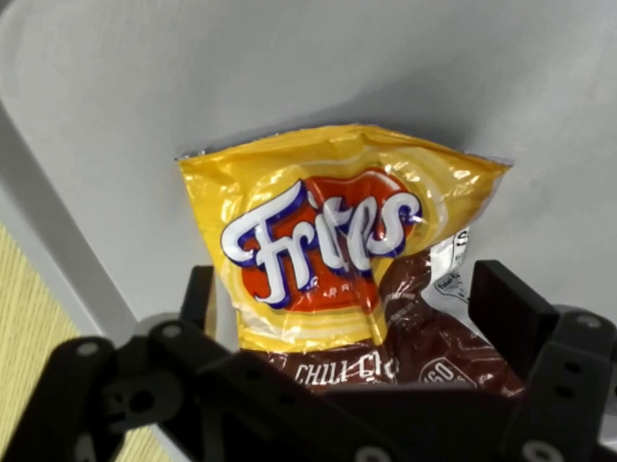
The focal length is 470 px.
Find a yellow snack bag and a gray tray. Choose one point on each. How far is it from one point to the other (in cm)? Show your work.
Yellow snack bag: pixel (326, 200), depth ~ 16.6 cm
Gray tray: pixel (77, 89), depth ~ 18.4 cm
Difference in the image plane ~ 10.3 cm
Depth difference = 18.4 - 16.6 = 1.8 cm
Distance = sqrt(difference in the image plane**2 + depth difference**2) = sqrt(10.3**2 + 1.8**2) = 10.5 cm
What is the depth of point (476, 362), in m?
0.177
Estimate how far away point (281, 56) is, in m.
0.172
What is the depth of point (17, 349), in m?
0.261
